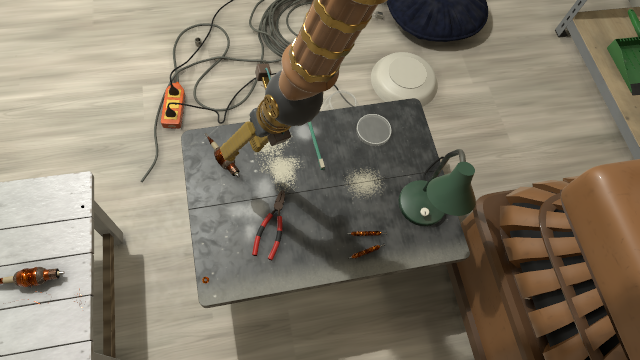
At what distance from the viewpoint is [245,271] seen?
1118 mm

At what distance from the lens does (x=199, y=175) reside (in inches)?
47.66

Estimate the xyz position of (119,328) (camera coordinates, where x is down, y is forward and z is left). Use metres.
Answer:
(0.408, 1.312, 0.551)

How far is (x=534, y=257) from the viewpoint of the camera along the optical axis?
1.051 m

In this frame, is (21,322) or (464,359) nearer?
(21,322)

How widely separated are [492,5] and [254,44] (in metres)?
0.994

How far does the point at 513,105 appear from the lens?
1.754 metres

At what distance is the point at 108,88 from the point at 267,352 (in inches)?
40.43

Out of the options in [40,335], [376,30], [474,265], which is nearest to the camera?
[40,335]

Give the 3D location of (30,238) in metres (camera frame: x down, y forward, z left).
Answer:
(0.130, 1.057, 0.641)

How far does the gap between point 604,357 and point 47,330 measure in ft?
3.676

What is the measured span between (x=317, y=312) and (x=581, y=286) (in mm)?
692

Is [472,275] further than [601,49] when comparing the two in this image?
No

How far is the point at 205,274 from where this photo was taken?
110.7cm

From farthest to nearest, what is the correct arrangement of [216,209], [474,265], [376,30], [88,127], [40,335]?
[376,30]
[88,127]
[474,265]
[216,209]
[40,335]

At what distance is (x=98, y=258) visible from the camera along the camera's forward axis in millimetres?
1387

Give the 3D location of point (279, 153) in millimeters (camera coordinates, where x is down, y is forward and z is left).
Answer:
(-70, 1257, 107)

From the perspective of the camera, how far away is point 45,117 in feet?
5.130

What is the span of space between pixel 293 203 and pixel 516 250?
0.536 metres

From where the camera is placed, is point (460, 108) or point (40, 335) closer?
point (40, 335)

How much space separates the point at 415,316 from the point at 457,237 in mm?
328

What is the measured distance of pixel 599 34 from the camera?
71.10 inches

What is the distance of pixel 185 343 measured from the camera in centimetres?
131.1
